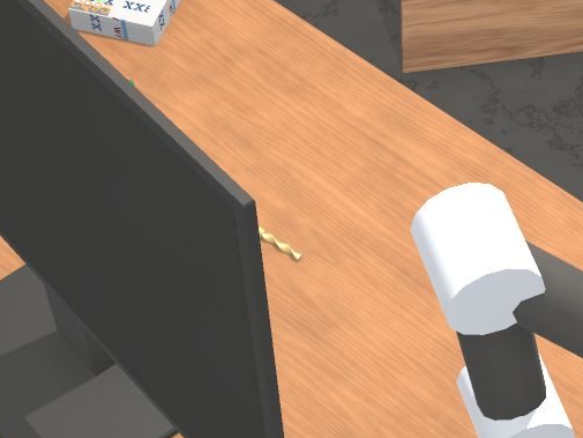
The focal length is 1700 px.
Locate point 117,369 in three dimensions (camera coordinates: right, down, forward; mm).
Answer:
(-142, 123, 1389)

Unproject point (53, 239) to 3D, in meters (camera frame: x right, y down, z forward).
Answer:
(-0.170, 0.015, 1.214)

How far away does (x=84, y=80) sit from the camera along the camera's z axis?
96.1 cm

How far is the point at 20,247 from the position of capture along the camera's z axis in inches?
51.62

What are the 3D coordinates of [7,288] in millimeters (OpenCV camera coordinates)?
(-242, 59, 1447)

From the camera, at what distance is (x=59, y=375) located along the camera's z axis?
4.556 feet

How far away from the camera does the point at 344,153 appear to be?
153.3 cm

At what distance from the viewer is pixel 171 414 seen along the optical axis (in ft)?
3.97

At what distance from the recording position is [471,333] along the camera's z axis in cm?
101.2

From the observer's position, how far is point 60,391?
1379mm

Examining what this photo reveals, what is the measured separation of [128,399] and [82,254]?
23.3cm

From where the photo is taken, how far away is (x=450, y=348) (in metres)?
1.39

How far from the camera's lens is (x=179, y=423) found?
1205 mm
